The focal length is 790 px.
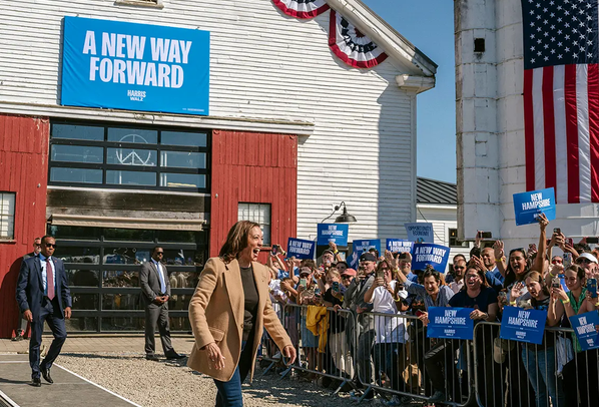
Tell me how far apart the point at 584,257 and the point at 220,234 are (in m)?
11.7

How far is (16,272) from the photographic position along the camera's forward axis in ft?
59.3

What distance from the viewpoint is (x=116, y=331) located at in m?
18.9

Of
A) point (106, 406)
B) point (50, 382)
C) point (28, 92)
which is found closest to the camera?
point (106, 406)

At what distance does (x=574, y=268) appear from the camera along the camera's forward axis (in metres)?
8.40

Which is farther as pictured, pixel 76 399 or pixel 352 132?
pixel 352 132

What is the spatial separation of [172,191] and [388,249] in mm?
7454

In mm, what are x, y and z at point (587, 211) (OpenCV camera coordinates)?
(7255, 192, 19942)

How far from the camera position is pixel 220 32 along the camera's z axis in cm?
2046

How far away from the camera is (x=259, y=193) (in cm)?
2029

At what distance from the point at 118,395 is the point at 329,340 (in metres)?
3.19

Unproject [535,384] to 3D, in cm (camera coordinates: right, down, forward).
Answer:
(251, 192, 836)

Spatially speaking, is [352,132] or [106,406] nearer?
[106,406]

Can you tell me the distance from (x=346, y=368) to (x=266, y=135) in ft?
33.5

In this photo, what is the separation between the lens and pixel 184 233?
779 inches

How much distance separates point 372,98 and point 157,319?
31.7ft

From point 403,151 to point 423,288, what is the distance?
1145 cm

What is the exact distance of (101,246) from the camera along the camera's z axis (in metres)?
19.0

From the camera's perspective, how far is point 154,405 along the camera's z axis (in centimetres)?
997

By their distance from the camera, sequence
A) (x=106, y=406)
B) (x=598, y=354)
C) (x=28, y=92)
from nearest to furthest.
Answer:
1. (x=598, y=354)
2. (x=106, y=406)
3. (x=28, y=92)

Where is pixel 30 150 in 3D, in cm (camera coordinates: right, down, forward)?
(-630, -123, 1854)

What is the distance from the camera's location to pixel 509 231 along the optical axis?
2124cm

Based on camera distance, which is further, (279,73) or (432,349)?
(279,73)
